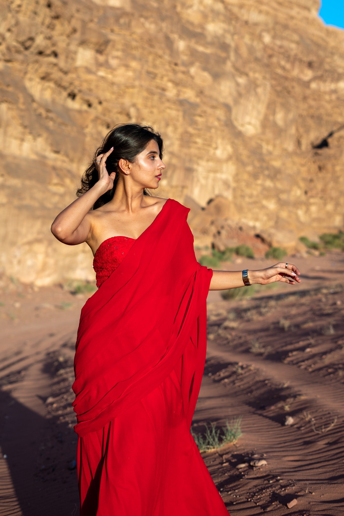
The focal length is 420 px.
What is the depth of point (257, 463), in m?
3.125
